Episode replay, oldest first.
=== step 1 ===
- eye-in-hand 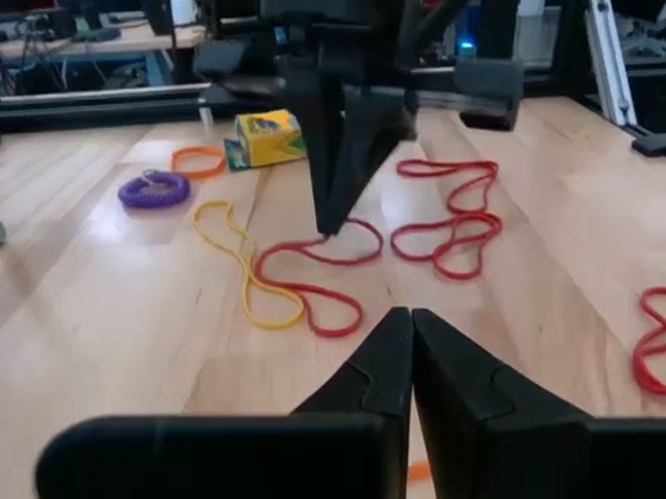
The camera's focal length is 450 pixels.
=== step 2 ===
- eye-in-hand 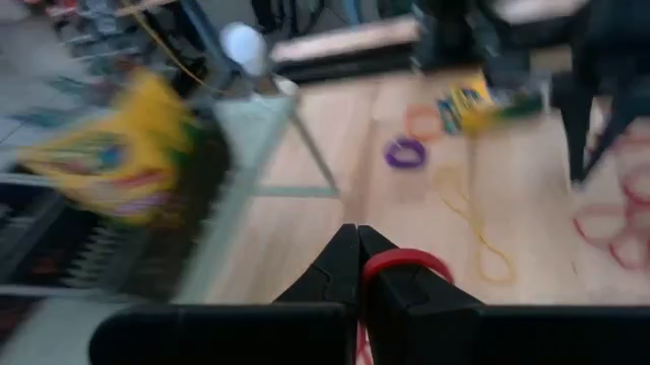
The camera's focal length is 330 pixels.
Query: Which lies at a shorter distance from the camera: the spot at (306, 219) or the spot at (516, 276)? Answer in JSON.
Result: {"result": "spot at (516, 276)"}
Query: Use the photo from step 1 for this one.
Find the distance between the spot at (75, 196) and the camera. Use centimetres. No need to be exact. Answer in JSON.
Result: {"result_cm": 37}
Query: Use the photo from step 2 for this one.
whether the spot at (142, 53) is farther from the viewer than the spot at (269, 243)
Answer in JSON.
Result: {"result": true}
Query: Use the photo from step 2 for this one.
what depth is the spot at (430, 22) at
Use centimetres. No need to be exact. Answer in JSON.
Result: {"result_cm": 54}
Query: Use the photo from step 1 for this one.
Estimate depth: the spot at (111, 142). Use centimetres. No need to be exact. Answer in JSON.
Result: {"result_cm": 48}
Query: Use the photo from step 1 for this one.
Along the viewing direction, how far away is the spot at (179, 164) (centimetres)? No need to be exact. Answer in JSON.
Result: {"result_cm": 41}
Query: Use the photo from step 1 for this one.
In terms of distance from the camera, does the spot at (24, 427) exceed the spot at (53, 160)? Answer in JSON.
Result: {"result": false}
